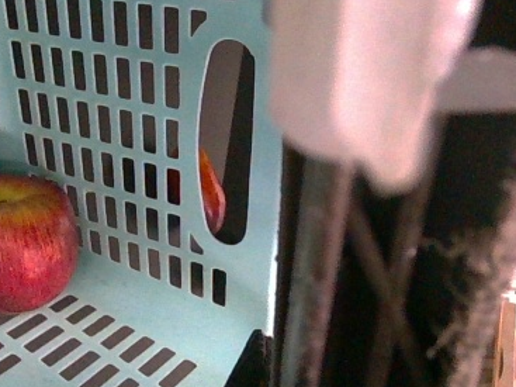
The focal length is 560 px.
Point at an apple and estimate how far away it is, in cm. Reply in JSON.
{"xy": [3, 230], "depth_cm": 28.9}
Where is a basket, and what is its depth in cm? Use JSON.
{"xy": [69, 35], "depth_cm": 28.1}
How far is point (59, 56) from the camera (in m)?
0.290
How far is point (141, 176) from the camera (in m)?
0.296
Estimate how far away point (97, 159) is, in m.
0.306
